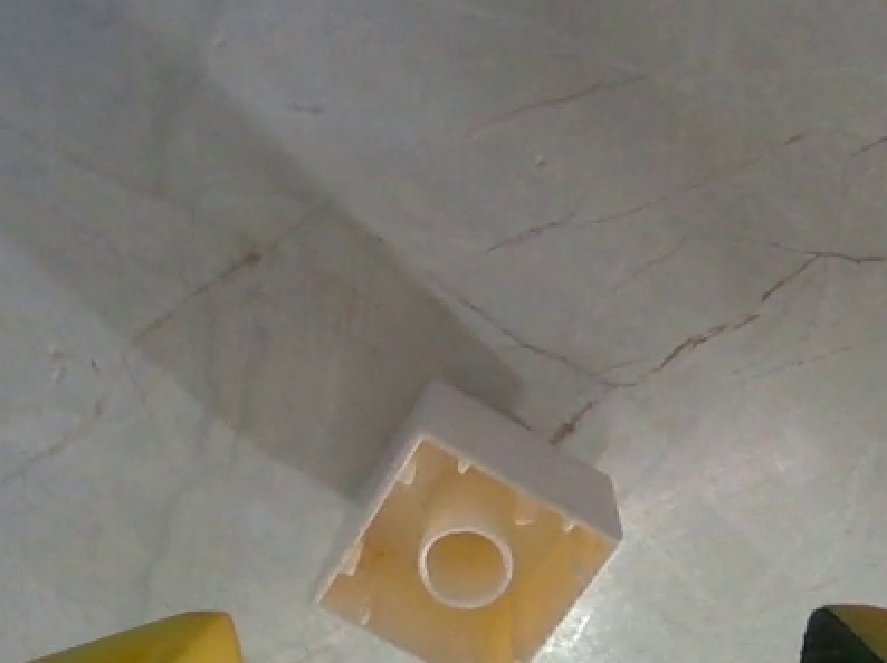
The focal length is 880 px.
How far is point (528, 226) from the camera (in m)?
0.127
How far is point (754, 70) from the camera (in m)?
0.121
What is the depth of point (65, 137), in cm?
12.5
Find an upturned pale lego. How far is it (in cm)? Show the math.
Pixel: (470, 565)
Edges: (417, 655), (535, 437)
Size in the image = √((535 − 417)² + (655 − 437)²) = 248 px
Physical size ≈ 3.5 cm
Depth = focal length × physical size ÷ size in the image = 880 × 3.5 ÷ 248 = 12.4 cm
